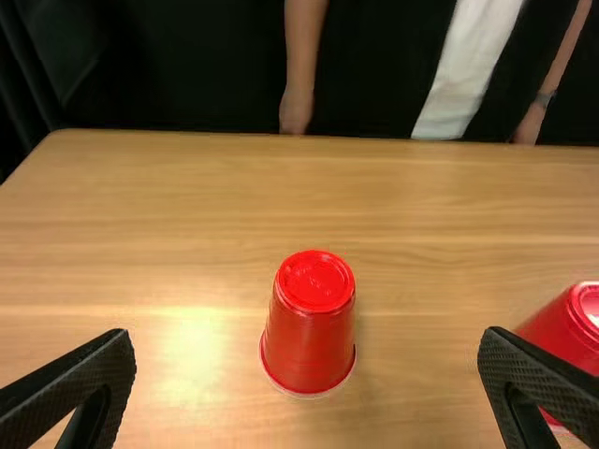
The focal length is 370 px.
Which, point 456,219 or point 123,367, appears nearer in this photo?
point 123,367

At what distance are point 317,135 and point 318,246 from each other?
1.022 ft

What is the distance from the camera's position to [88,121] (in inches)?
26.89

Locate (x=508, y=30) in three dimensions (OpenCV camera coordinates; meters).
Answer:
(0.331, -0.309, 0.581)

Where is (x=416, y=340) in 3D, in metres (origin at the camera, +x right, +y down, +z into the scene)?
(0.116, 0.120, 0.371)

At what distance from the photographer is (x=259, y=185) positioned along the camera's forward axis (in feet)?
1.760

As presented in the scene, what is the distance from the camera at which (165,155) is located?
0.578 metres

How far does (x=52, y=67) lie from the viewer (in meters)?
0.614

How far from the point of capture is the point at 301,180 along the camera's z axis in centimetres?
55.3

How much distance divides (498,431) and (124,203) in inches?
19.41

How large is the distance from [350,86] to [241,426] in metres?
0.542

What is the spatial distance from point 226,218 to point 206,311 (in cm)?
14.3

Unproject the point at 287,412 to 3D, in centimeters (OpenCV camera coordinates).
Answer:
(-1.3, 16.4, 31.4)

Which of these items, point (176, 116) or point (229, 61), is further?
point (176, 116)

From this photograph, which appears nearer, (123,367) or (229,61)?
(123,367)

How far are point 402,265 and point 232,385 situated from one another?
237 mm

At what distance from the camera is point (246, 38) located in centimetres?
60.0

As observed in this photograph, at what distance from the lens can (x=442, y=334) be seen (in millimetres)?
377

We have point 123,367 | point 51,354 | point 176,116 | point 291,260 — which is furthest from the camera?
point 176,116

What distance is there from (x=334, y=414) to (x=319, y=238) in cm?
21.2

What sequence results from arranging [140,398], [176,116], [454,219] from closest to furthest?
[140,398] → [454,219] → [176,116]

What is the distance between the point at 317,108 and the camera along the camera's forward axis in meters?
0.666

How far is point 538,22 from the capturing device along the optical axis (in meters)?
0.576
